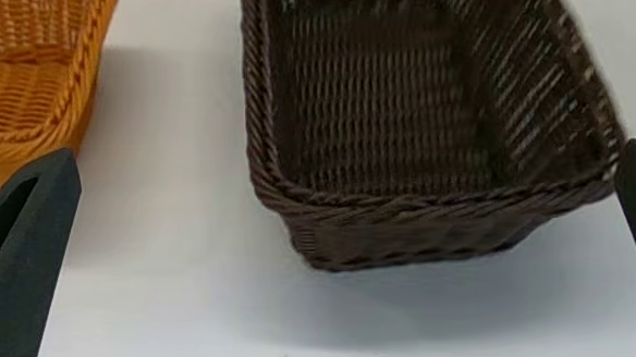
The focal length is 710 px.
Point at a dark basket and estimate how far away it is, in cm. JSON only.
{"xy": [437, 135], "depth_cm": 47.5}
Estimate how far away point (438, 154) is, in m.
0.463
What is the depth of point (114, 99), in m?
0.527
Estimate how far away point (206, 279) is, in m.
0.425
